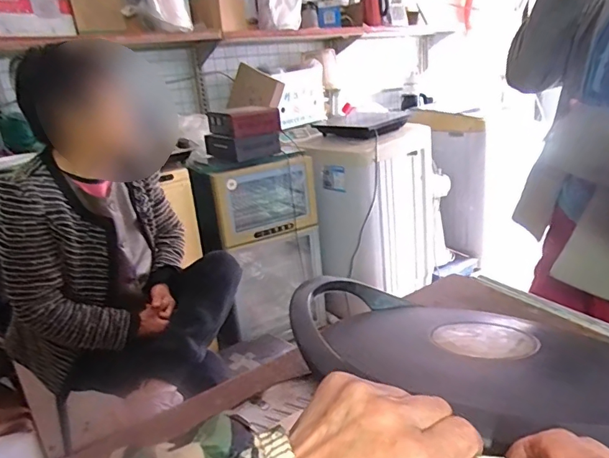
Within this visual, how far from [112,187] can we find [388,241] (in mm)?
1261

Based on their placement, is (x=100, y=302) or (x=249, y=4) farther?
(x=249, y=4)

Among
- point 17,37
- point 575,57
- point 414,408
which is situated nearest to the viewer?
point 414,408

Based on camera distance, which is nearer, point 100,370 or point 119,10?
point 100,370

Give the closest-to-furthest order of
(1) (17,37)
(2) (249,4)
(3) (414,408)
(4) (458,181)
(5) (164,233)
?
(3) (414,408)
(5) (164,233)
(1) (17,37)
(2) (249,4)
(4) (458,181)

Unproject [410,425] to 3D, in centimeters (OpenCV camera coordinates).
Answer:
(6.1, 11.3, 26.5)

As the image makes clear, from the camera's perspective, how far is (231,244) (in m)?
1.834

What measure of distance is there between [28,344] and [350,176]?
130.9 centimetres

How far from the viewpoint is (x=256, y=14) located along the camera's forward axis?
2.192 metres

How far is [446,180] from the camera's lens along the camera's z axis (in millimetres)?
2383

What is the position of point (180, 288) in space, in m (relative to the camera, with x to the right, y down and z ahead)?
(-0.316, 0.151, 1.176)

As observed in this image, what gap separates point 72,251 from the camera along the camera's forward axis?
1046mm

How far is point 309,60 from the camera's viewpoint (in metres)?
2.636

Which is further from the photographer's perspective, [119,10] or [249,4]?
[249,4]

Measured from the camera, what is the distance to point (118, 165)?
1.220 meters

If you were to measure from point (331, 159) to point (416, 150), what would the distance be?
1.367ft

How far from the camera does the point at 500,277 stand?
8.810ft

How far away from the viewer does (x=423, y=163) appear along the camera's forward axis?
7.022ft

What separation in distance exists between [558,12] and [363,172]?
108.8 centimetres

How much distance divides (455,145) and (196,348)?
1.911 m

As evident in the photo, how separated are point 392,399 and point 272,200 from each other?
1873 millimetres

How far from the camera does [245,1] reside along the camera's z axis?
213.8 cm

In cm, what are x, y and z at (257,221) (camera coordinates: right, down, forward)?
(-21.3, -3.5, 209.7)
